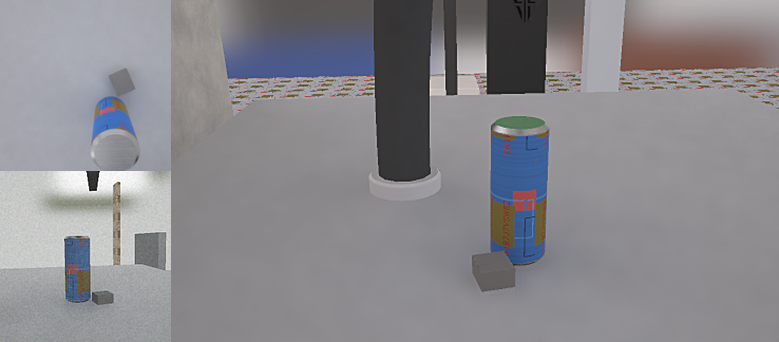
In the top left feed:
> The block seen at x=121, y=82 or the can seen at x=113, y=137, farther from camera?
The block.
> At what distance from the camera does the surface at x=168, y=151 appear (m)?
Approx. 0.35 m.
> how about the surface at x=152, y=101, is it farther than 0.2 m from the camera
Yes.
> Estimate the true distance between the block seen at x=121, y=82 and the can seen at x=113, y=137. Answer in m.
Approx. 0.12 m.
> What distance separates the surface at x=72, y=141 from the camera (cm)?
Approx. 36 cm.
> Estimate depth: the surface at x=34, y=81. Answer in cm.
Approx. 35 cm.
